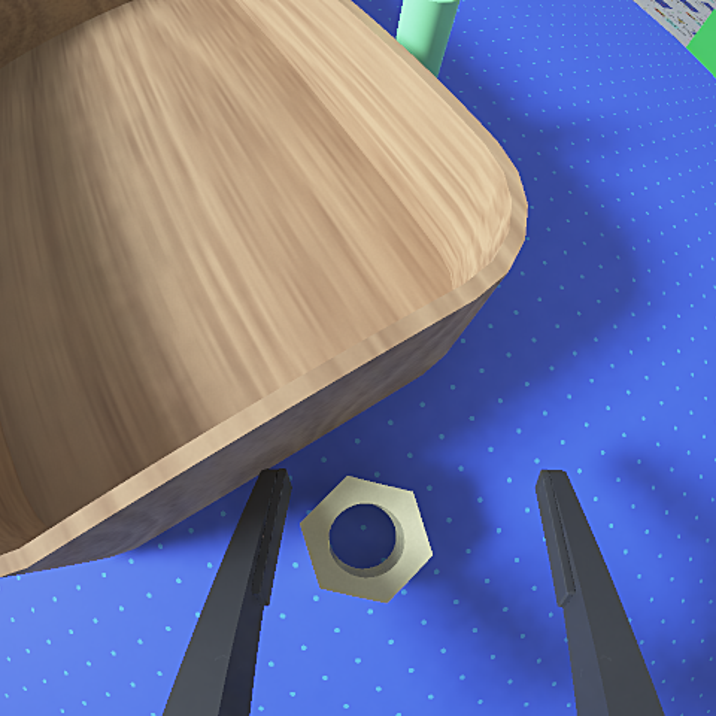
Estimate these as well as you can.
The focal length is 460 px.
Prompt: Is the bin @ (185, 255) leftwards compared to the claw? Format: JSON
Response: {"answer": true}

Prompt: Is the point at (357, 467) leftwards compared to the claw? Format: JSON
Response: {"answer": true}

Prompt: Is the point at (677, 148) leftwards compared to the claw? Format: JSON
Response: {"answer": false}

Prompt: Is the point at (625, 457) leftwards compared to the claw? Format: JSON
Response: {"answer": false}

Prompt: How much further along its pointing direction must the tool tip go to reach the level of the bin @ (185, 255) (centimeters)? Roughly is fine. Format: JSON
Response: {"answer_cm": 6}

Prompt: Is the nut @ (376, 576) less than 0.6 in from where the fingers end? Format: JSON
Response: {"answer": false}

